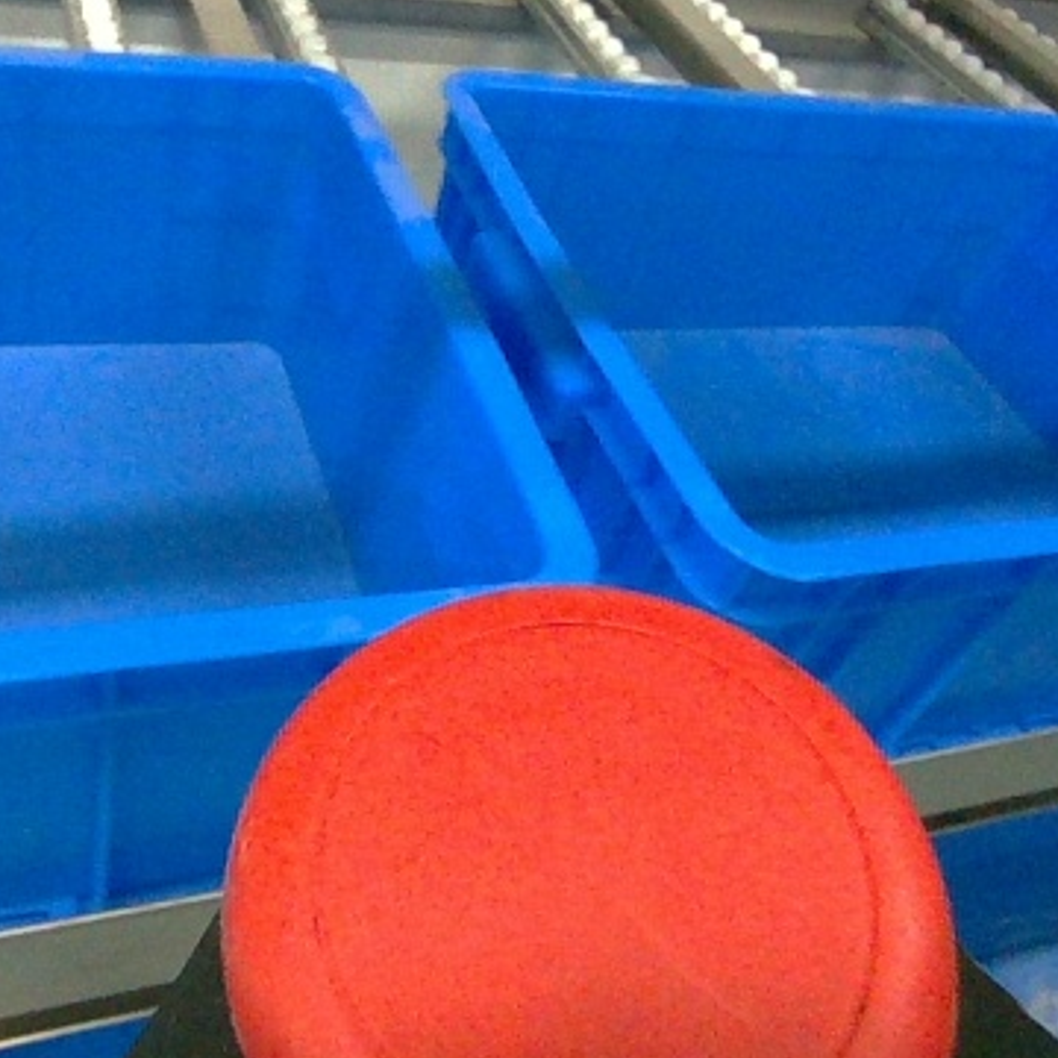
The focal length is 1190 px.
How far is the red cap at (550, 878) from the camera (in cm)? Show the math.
Physical span ≈ 4.0 cm
Edges: (227, 878), (941, 878)
Span in the image = 941 - 227 = 714 px
Distance from the camera = focal length × physical span / span in the image = 1190 × 4.0 / 714 = 6.7 cm
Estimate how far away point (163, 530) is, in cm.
53.9
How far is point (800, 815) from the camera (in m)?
0.064
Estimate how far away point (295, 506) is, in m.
0.565
